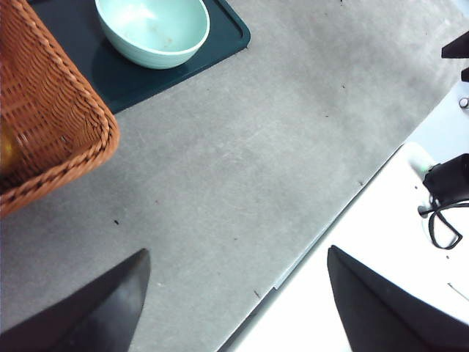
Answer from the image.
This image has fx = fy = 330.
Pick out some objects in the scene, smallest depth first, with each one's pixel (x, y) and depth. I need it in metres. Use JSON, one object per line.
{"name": "brown wicker basket", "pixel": [63, 130], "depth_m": 0.317}
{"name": "dark tray", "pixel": [122, 83], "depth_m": 0.373}
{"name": "mint green bowl", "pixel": [151, 34], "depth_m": 0.412}

